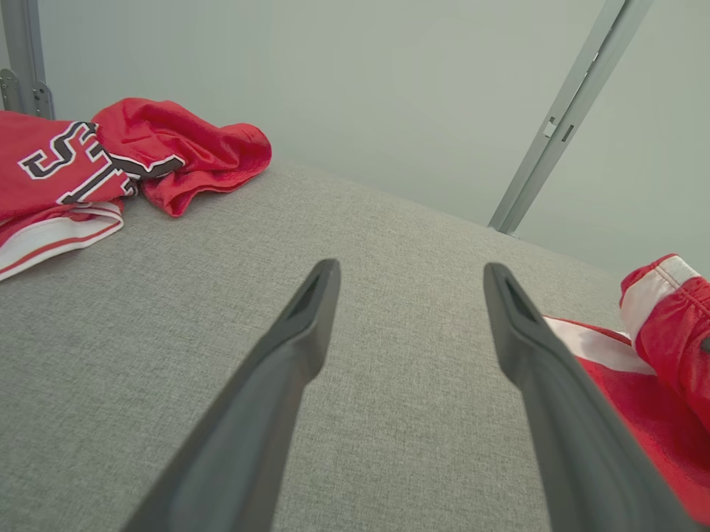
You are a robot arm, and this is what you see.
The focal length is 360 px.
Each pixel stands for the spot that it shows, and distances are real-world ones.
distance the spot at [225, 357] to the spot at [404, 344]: 11.0 cm
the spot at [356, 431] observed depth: 19.3 cm
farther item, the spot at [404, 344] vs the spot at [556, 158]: the spot at [556, 158]
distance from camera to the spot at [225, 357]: 20.8 cm
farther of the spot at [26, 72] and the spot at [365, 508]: the spot at [26, 72]
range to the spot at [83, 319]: 20.5 cm
